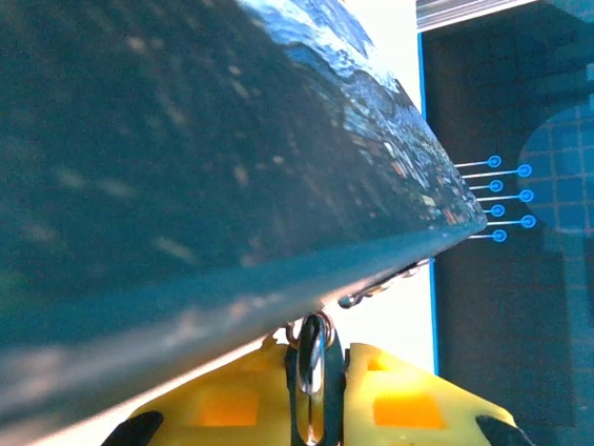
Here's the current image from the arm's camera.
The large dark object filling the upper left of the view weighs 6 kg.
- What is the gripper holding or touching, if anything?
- It seems to be at a small shiny metal piece between its fingers.
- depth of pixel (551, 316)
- roughly 54.5 cm
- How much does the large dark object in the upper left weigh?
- It weighs 6 kg.
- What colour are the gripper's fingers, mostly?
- Yellow with orange patches
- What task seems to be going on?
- Handling a small metal fitting
